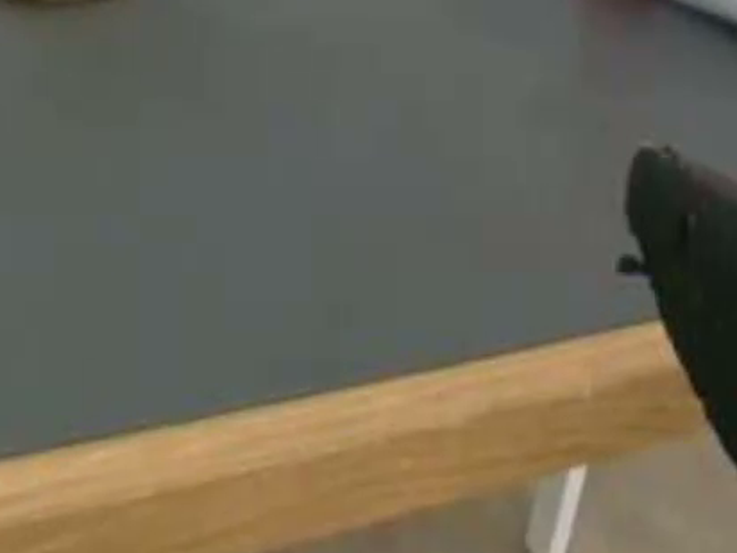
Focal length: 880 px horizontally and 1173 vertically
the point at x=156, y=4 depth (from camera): 43.8 cm
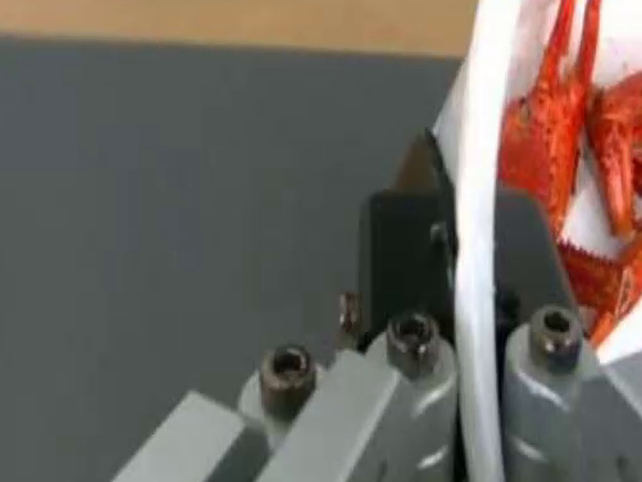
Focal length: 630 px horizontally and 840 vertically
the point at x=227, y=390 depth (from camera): 36.9 cm
